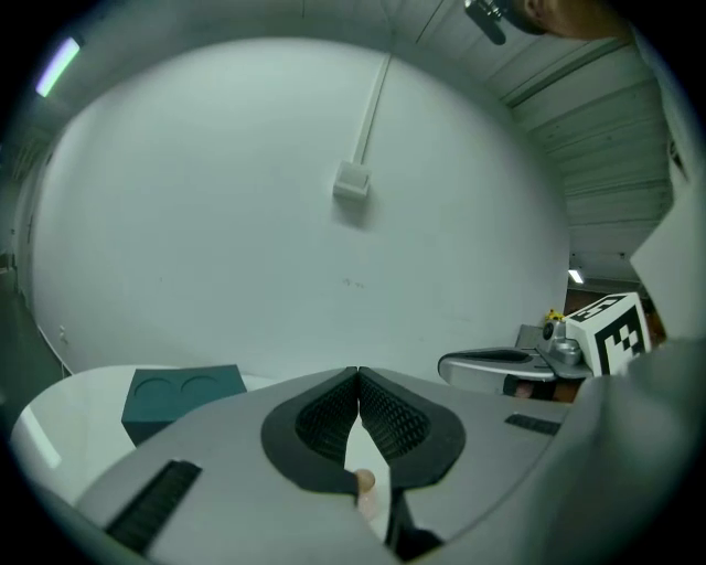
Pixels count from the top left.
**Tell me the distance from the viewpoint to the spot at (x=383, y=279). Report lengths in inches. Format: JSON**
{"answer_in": 18.9}

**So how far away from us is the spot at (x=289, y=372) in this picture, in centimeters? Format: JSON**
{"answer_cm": 44.0}

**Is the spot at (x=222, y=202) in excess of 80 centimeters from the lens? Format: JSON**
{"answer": false}

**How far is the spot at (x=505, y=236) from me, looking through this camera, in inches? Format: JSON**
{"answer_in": 23.2}

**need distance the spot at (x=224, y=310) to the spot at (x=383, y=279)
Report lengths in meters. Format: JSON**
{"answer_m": 0.466}

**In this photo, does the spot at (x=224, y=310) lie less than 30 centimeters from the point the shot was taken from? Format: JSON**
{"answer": false}

